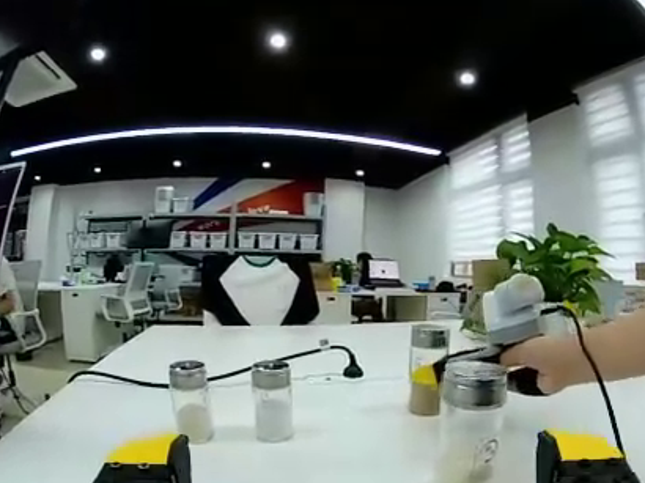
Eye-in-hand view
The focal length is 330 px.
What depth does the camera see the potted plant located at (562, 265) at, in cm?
72.1 centimeters, roughly.

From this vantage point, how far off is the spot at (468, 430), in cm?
Depth: 19.7 centimeters.

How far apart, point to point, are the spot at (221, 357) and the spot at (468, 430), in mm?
595 millimeters or so.

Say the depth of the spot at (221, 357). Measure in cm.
Approximately 67.5 centimeters.

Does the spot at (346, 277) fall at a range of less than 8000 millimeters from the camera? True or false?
True

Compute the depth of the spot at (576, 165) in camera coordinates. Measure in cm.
Looks like 215.1 centimeters.

